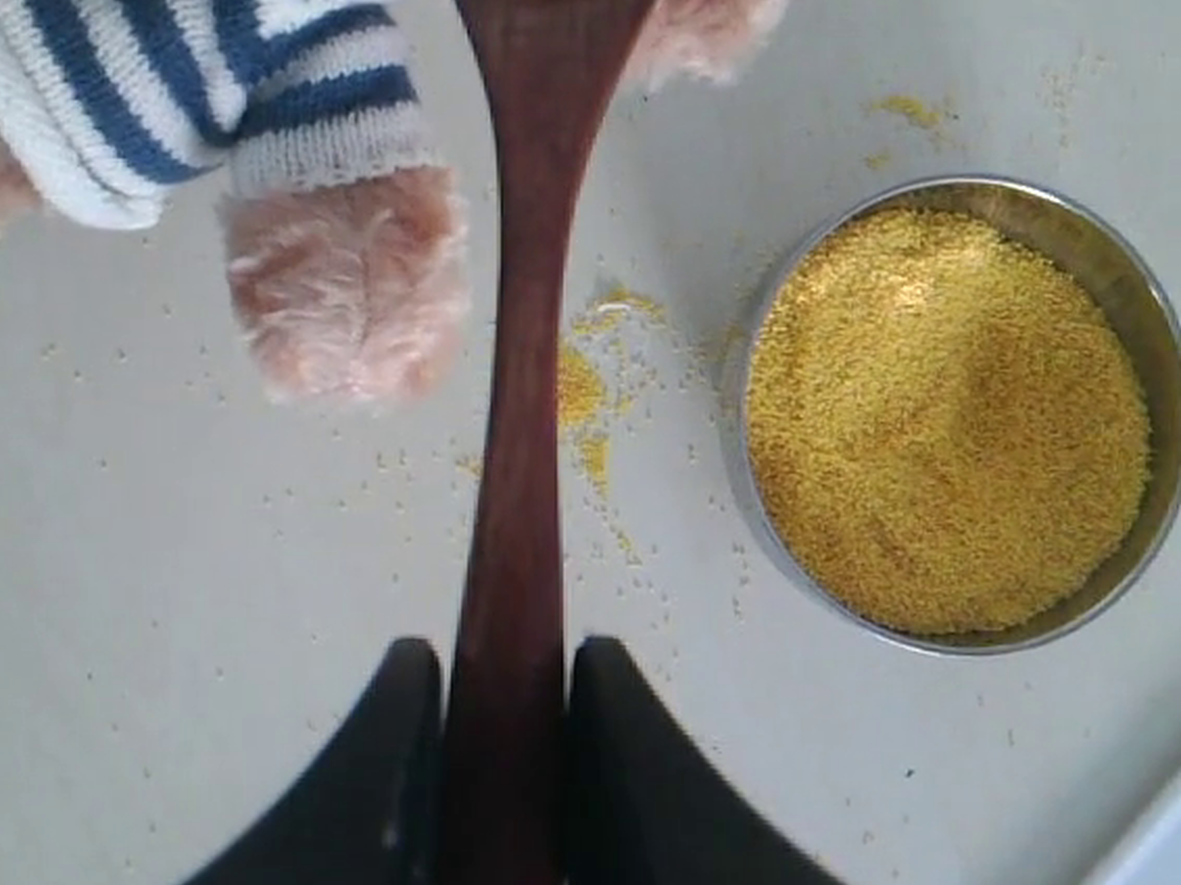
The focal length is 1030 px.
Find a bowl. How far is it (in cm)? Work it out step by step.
Pixel: (1044, 222)
Edges: (951, 176), (951, 654)
Apparent size = 654 - 176 = 478 px
Physical size: about 14.0 cm
Depth = focal length * physical size / apparent size = 1030 * 14.0 / 478 = 30.2 cm
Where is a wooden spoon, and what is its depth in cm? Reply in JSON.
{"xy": [551, 44], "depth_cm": 11.6}
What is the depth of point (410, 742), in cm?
9.1
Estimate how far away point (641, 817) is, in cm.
8.0
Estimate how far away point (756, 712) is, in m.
0.364
